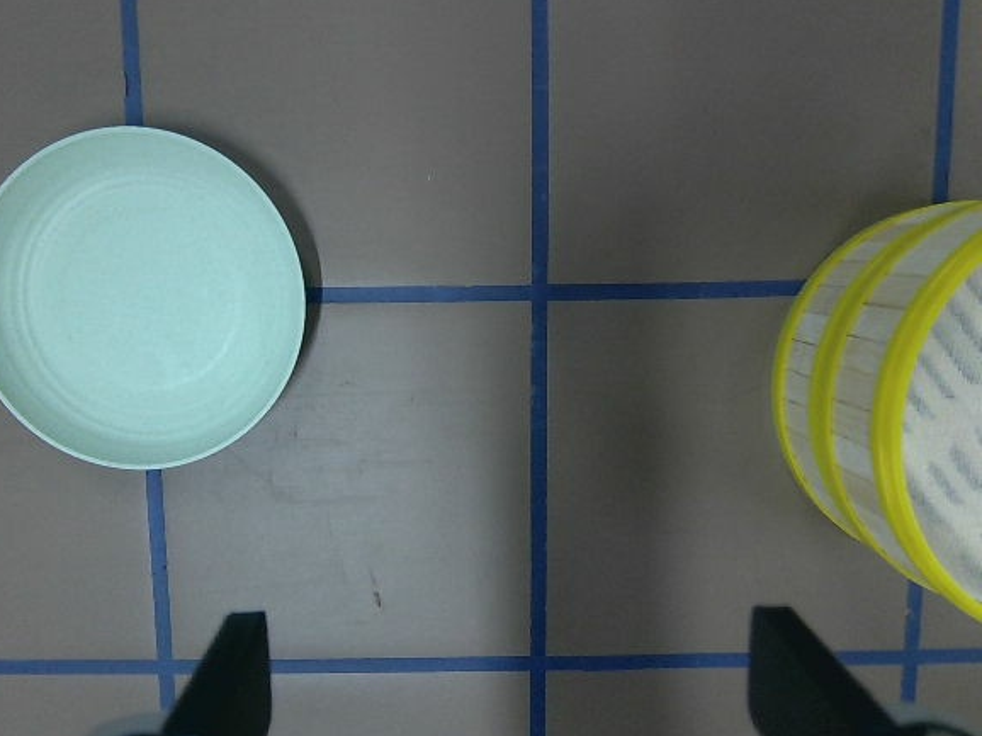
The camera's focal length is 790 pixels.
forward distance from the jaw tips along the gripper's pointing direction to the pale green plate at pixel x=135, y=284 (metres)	0.33
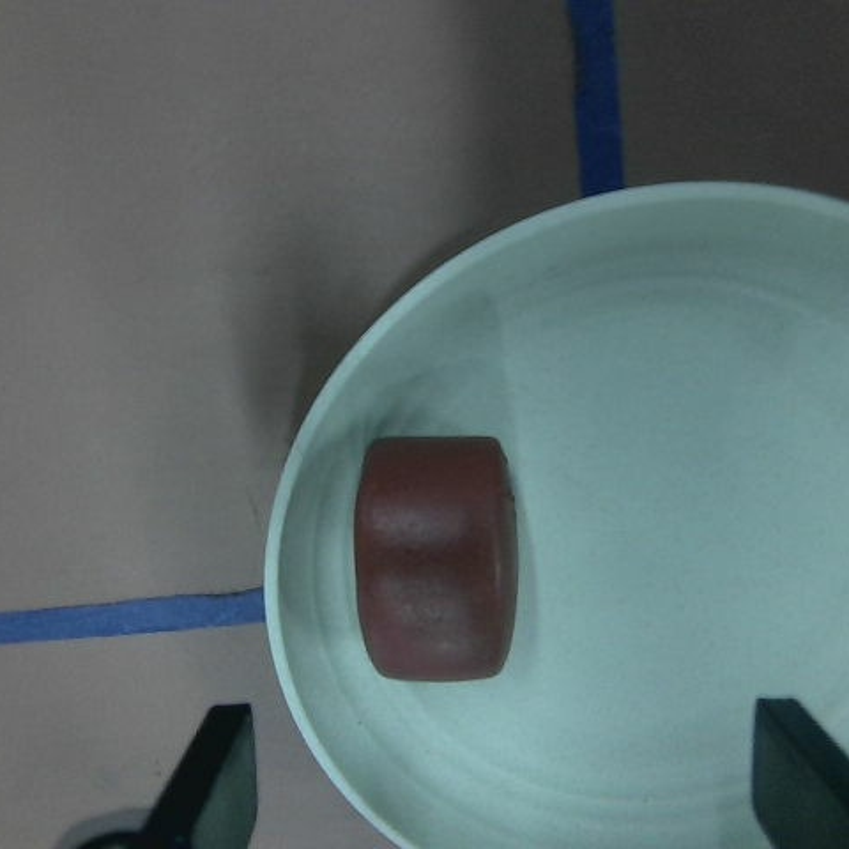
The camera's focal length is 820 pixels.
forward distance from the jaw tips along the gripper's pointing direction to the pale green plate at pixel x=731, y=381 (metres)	0.05
